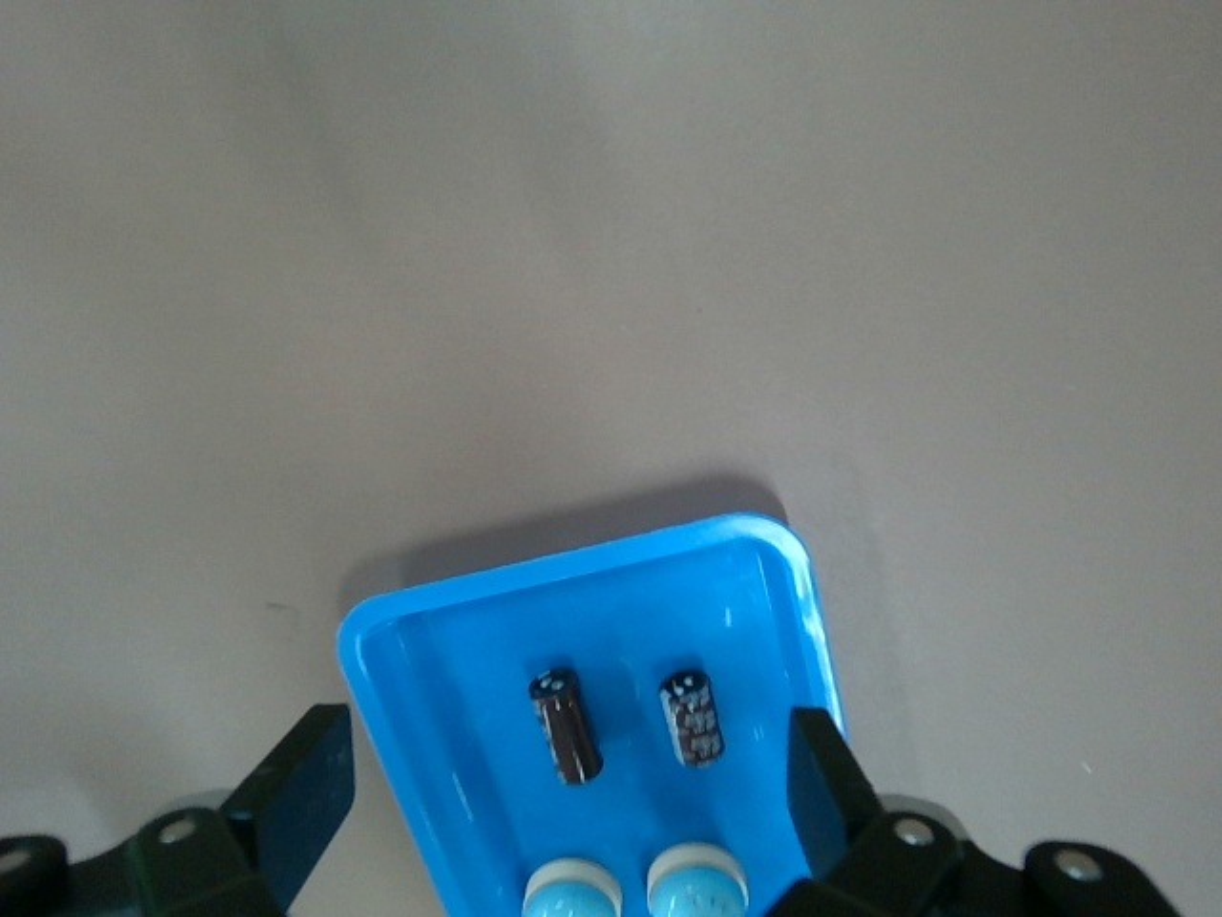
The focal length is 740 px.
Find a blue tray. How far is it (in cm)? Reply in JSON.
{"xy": [715, 597], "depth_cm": 42.2}
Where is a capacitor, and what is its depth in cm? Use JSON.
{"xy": [558, 688], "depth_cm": 41.8}
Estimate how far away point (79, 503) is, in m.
0.43
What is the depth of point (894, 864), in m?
0.10
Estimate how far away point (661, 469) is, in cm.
40.4
